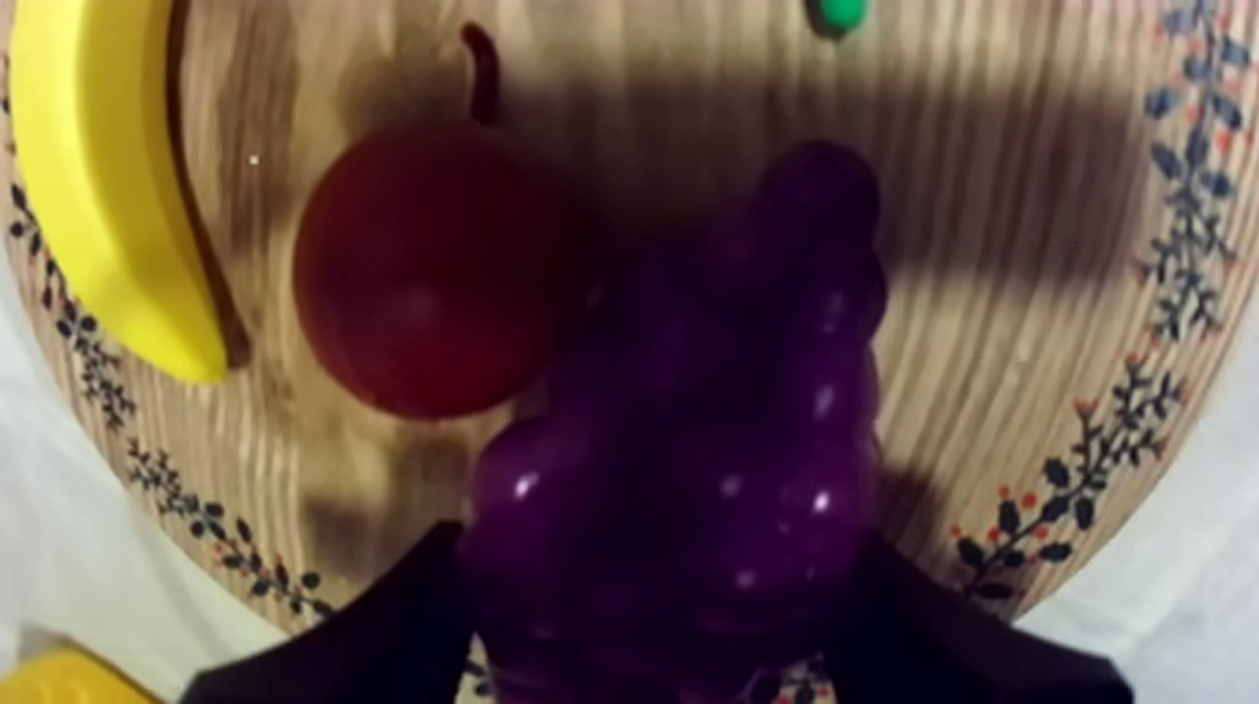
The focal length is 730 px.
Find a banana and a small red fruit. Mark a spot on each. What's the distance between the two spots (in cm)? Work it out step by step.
Banana: at (103, 167), depth ~ 12.1 cm
Small red fruit: at (431, 272), depth ~ 10.2 cm
Difference in the image plane ~ 8.8 cm
Depth difference = 12.1 - 10.2 = 1.9 cm
Straight-line distance = sqrt(difference in the image plane**2 + depth difference**2) = sqrt(8.8**2 + 1.9**2) = 9.0 cm
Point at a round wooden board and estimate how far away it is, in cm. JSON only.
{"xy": [1050, 244], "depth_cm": 12.3}
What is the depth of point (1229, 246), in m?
0.109
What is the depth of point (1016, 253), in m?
0.125
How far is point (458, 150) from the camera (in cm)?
10.6
